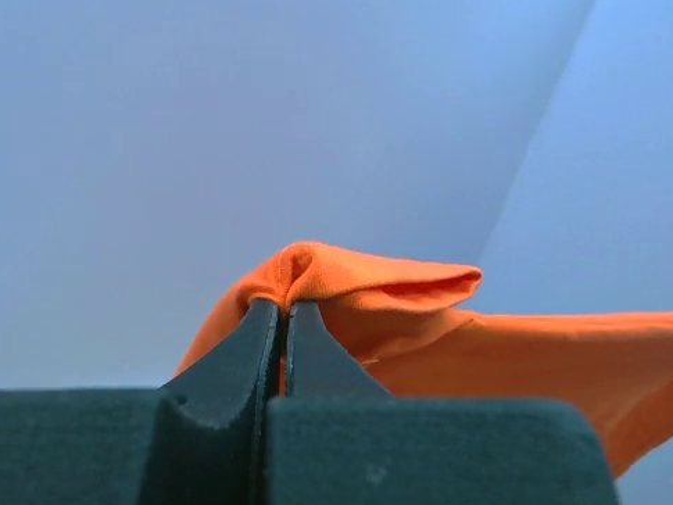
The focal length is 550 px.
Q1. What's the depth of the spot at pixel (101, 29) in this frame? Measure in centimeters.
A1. 56.1 centimeters

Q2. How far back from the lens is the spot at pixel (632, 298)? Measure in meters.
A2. 0.868 meters

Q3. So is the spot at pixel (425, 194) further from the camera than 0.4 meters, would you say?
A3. Yes

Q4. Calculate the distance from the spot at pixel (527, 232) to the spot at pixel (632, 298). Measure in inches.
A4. 8.5 inches

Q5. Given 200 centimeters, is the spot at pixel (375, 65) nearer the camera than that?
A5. Yes

